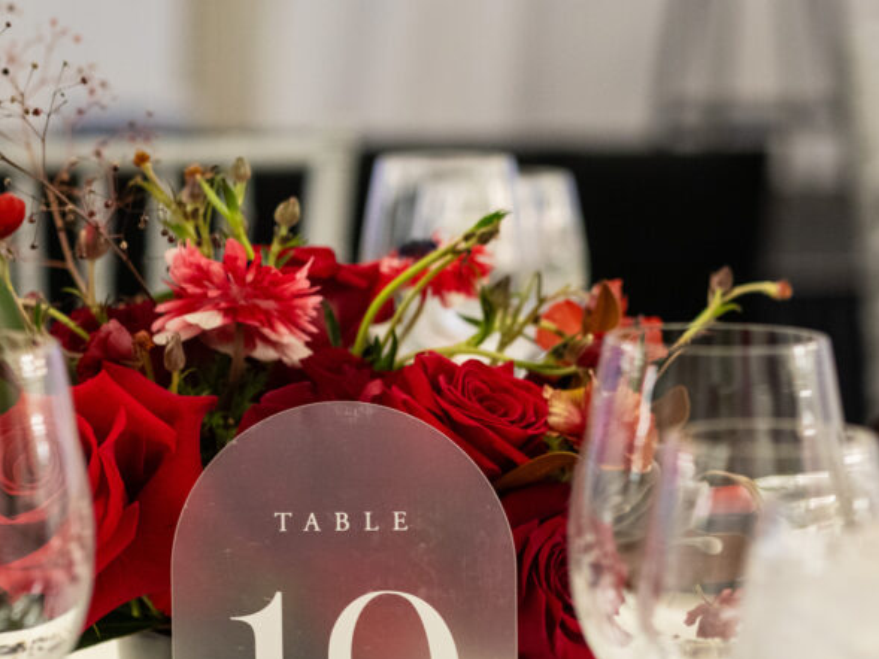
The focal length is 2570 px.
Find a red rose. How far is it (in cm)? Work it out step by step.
Position in the image: (136, 480)
Endpoints: (130, 598), (139, 373)
Apparent size = sqrt((139 - 130)^2 + (598 - 373)^2) = 225 px
Actual size: about 8.0 cm
Depth = focal length * actual size / apparent size = 2570 * 8.0 / 225 = 91.4 cm
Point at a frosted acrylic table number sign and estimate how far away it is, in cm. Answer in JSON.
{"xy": [343, 655], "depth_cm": 90.4}
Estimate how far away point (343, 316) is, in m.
1.001
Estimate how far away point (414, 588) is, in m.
0.899
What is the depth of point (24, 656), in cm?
79.2
